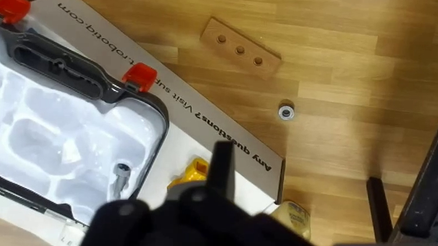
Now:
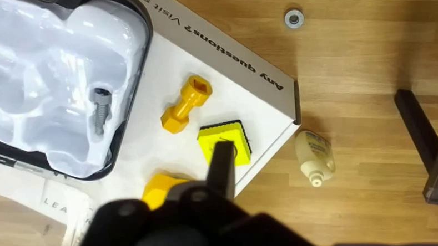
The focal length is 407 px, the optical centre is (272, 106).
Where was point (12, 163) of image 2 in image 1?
[43, 211]
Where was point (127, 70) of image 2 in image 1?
[146, 153]
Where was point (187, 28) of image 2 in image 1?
[197, 115]
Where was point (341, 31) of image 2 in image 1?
[324, 125]
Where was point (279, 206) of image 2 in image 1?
out of view
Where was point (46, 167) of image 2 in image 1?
[70, 216]
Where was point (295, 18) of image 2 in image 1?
[287, 112]
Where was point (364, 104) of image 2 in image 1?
[340, 185]
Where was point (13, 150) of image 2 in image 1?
[46, 202]
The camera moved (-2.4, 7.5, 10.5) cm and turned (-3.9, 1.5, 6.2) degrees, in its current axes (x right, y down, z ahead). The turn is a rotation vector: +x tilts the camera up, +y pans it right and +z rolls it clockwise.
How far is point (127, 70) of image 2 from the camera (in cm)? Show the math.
Match in image 1: (146, 153)
Lens distortion: small
Corrected for the turn = (146, 153) rotated by (3.9, -1.5, -6.2) degrees = (139, 139)
Disparity in y = 139 − 70 = 69 px
Pixels from centre = 139 − 106 = 33 px
Depth = (focal length × move down − pixels from centre × move ahead) / disparity = (407 × 7.5 − 33 × 10.5) / 69 = (3052.5 − 346.5) / 69 = 2706 / 69 = 39.2 cm
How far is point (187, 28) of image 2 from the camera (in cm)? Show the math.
Match in image 1: (197, 115)
Lens distortion: small
Corrected for the turn = (197, 115) rotated by (3.9, -1.5, -6.2) degrees = (186, 96)
Disparity in y = 96 − 28 = 68 px
Pixels from centre = 96 − 106 = -10 px
Depth = (focal length × move down − pixels from centre × move ahead) / disparity = (407 × 7.5 − (-10) × 10.5) / 68 = (3052.5 − (-105)) / 68 = 3157.5 / 68 = 46.4 cm
